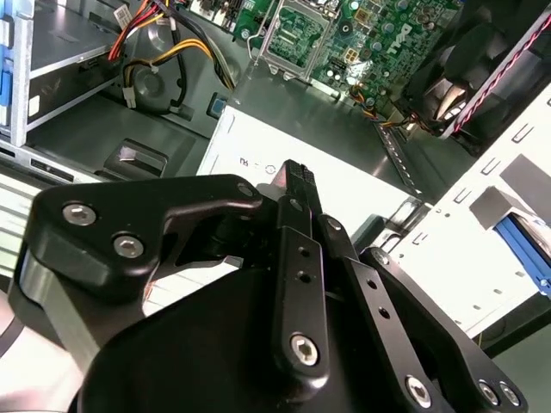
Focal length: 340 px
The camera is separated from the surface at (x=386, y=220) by 0.229 meters.
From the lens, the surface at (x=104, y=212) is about 0.076 meters away.
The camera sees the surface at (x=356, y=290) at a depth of 0.090 meters.
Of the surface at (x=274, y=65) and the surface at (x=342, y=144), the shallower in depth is the surface at (x=342, y=144).
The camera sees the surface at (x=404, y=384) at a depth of 0.065 meters.
